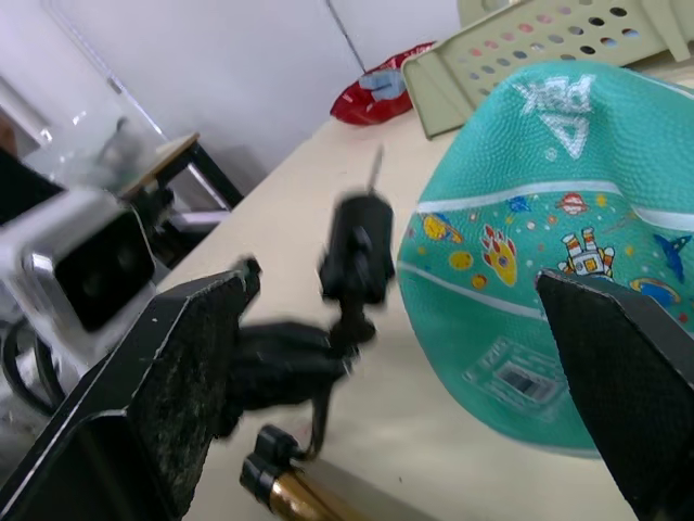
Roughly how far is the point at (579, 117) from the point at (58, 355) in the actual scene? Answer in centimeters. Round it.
approximately 25 centimeters
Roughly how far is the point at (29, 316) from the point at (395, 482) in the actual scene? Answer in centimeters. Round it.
approximately 21 centimeters
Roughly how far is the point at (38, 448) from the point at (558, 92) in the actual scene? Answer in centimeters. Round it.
approximately 19 centimeters
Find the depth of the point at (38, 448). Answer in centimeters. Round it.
approximately 5 centimeters
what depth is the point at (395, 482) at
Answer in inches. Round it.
approximately 10 inches
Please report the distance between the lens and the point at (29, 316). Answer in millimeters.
approximately 163 millimeters
